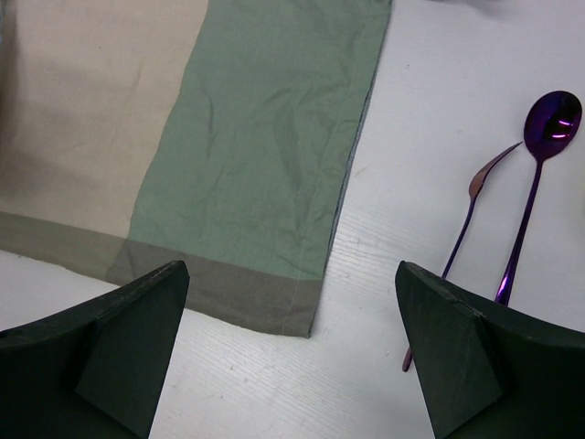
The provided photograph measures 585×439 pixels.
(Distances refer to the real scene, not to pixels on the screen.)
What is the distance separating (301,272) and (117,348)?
0.243 m

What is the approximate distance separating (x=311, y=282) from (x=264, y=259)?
0.161 ft

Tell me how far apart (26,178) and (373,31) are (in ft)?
1.419

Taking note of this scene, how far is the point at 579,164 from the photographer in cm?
29.7

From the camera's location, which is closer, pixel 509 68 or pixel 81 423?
pixel 81 423

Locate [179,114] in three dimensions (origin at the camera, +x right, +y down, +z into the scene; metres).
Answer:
(-0.120, -0.113, 0.393)

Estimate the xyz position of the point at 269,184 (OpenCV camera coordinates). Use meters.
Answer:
(-0.019, -0.033, 0.351)

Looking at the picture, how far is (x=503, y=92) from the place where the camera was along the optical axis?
0.325 m

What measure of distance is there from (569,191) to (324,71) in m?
0.245

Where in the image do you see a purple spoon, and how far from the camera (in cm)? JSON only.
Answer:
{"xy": [538, 175], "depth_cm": 29.9}

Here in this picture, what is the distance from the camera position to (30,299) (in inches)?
15.41

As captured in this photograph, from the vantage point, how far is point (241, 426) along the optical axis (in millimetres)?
310

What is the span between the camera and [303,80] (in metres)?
0.370

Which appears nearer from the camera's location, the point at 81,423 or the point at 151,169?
the point at 81,423

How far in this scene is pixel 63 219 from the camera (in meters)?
0.405

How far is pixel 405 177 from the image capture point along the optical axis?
328 millimetres

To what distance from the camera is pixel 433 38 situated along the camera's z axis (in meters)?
0.352

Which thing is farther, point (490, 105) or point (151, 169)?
point (151, 169)
